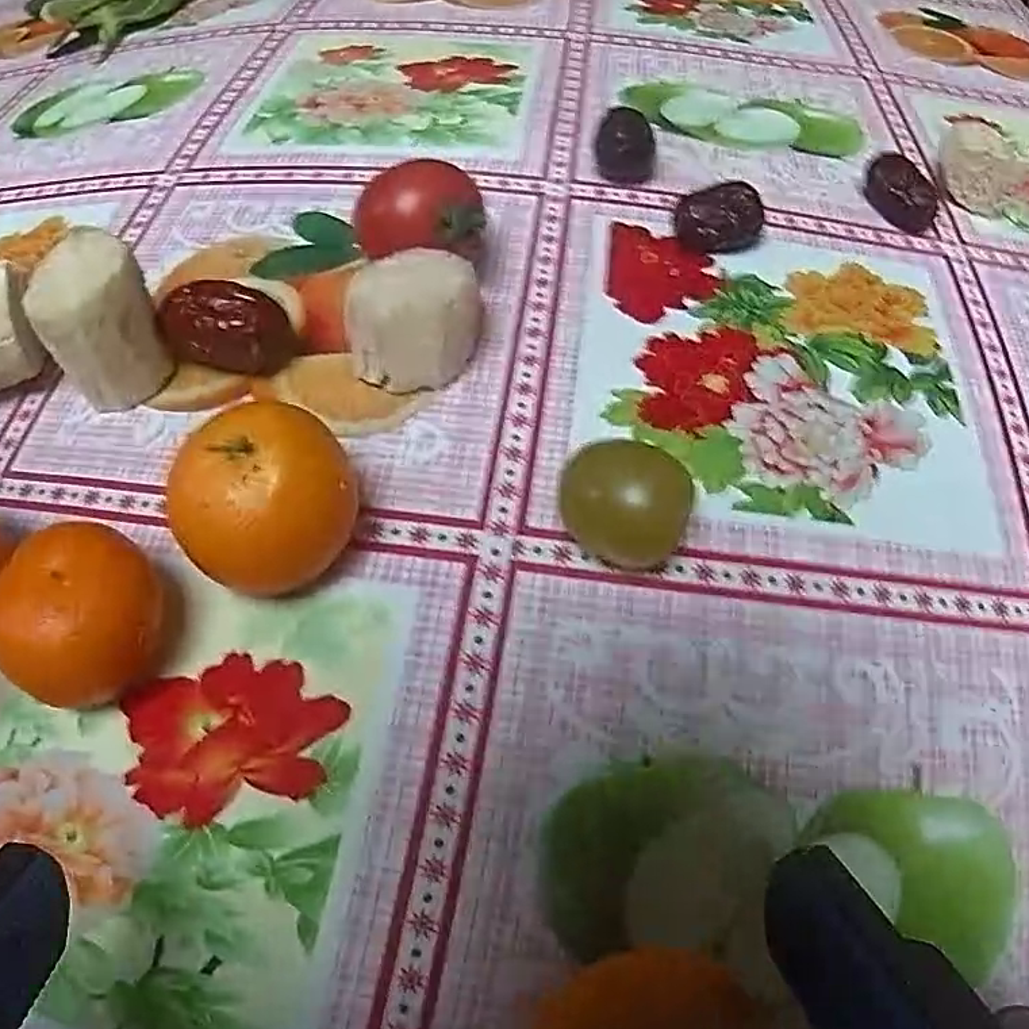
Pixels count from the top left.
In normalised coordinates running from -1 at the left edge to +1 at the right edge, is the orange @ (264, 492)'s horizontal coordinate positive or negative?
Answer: Negative.
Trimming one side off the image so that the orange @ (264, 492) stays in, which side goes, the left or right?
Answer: Right.
